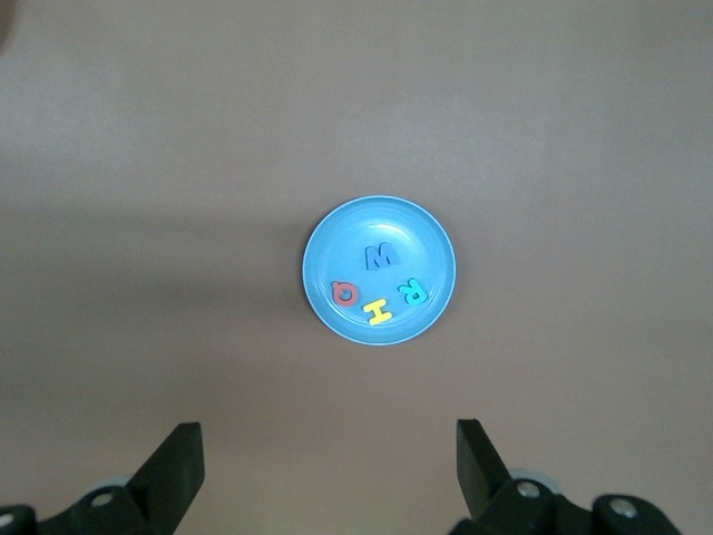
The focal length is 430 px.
[request] Straight-line distance, the surface at (40,254) to the surface at (79,417)? Use mm. No need to be exact. Write numbers in words.
[reply] Two hundred forty millimetres.
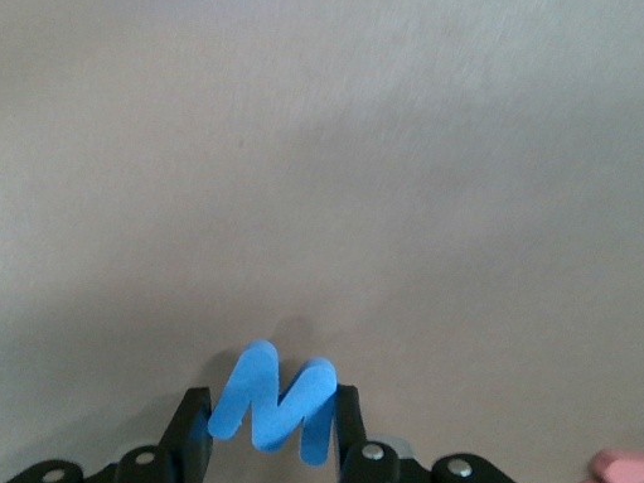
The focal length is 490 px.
[request] Straight-line distance, the surface at (56,44) to the surface at (314,375)? Use mm. No need to be exact. Write numbers in words.
[reply] One hundred forty-three millimetres.
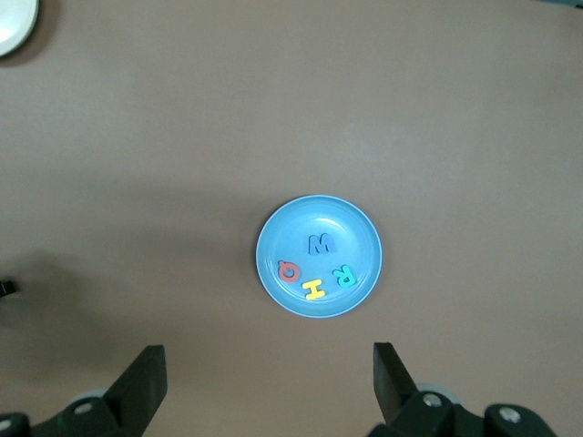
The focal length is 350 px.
[request] Straight-line distance, the surface at (550,404) to the surface at (272,23)? Use mm. No need to be exact. Write numbers in words.
[reply] Seven hundred seventy-seven millimetres.
